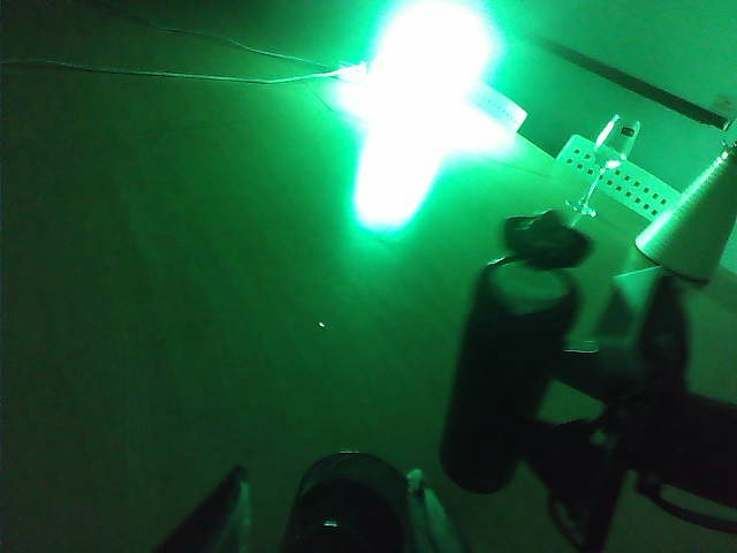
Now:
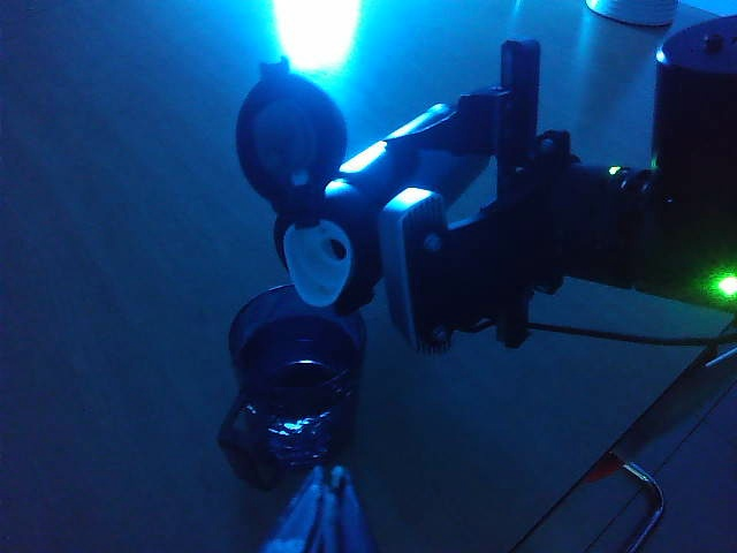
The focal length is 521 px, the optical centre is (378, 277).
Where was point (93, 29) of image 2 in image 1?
[217, 156]
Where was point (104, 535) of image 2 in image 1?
out of view
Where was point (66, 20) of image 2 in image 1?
[196, 142]
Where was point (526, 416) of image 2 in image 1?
out of view
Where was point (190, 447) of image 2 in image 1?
out of view
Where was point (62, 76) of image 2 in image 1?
[183, 189]
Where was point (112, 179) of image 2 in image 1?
[203, 291]
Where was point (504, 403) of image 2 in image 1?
out of view
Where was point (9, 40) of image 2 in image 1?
[145, 145]
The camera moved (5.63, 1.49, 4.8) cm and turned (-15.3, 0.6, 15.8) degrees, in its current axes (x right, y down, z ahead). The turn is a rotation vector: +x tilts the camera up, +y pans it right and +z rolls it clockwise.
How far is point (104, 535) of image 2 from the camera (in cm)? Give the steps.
Match in image 1: out of view, so can't triangulate
Depth ≈ 30.5 cm
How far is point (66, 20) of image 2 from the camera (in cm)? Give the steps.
Match in image 1: (196, 142)
Lens distortion: small
With the camera's turn undone = (196, 142) rotated by (15.3, -0.6, -15.8) degrees = (118, 44)
Parallax in x = 118 - 66 = 52 px
Pixels from centre = 118 - 378 = -260 px
Depth = (focal length · move right - pixels from centre · move ahead) / parallax = (521 · 5.63 - (-260) · 4.8) / 52 = (2933.23 - (-1248)) / 52 = 4181.23 / 52 = 80.4 cm
